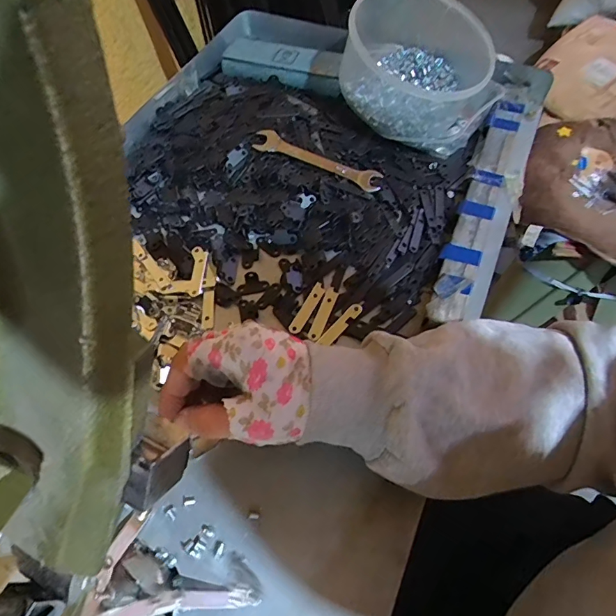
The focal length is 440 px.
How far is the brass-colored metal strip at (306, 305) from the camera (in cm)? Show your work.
Edge pixels: (322, 285), (291, 333)
Physical size parallel to the image plane ≈ 5.0 cm
Apparent size = √((322 - 291)² + (333 - 285)²) = 57 px
Depth = focal length · physical size / apparent size = 440 · 5.0 / 57 = 38.6 cm
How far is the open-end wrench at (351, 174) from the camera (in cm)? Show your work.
Edge pixels: (257, 134), (382, 182)
Physical size parallel to the image plane ≈ 14.2 cm
Apparent size = √((382 - 257)² + (182 - 134)²) = 134 px
Depth = focal length · physical size / apparent size = 440 · 14.2 / 134 = 46.6 cm
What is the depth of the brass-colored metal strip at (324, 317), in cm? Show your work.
Edge pixels: (333, 288), (311, 340)
Physical size parallel to the image plane ≈ 4.9 cm
Apparent size = √((333 - 311)² + (340 - 288)²) = 56 px
Depth = focal length · physical size / apparent size = 440 · 4.9 / 56 = 38.5 cm
